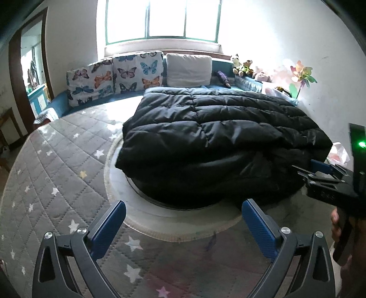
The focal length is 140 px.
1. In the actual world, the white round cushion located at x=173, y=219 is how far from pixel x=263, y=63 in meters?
2.067
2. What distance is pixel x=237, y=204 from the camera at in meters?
0.197
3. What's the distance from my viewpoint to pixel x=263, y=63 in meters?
1.308
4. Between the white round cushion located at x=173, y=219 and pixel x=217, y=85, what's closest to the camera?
white round cushion located at x=173, y=219
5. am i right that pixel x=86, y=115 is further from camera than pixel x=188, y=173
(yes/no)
yes
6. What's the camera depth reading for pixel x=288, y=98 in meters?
0.958
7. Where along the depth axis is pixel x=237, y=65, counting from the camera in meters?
1.656
